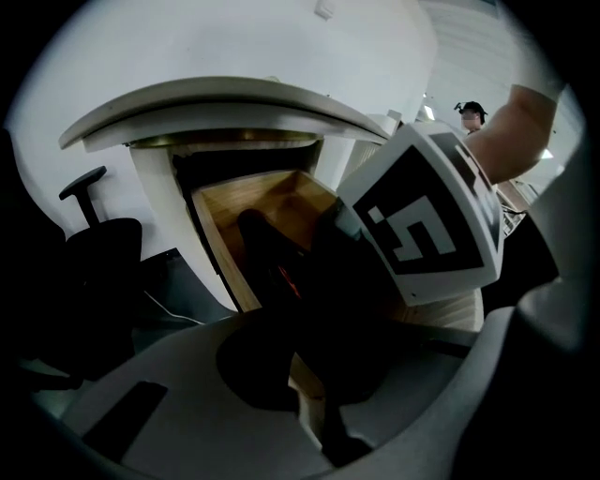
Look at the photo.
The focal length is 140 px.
If I'm looking through this camera, how far away is pixel (200, 290)?
Options: 106.0 centimeters | 208.6 centimeters | 148.7 centimeters
106.0 centimeters
Range to pixel (191, 303)?
Options: 103.0 centimeters | 176.8 centimeters
103.0 centimeters
Compute the norm of the vector from pixel (180, 289) to pixel (190, 288).
Options: 12.0 centimeters | 25.8 centimeters
12.0 centimeters
What's the range from the camera to pixel (203, 292)?
Options: 230.4 centimeters | 499.8 centimeters | 106.2 centimeters | 49.0 centimeters
106.2 centimeters
Give me the range from the camera to pixel (190, 288).
Options: 200.9 centimeters | 105.1 centimeters
105.1 centimeters
How far does pixel (180, 289) lie from the point of view of this shot?
Options: 73.4 centimeters | 52.1 centimeters | 103.4 centimeters | 145.7 centimeters
103.4 centimeters
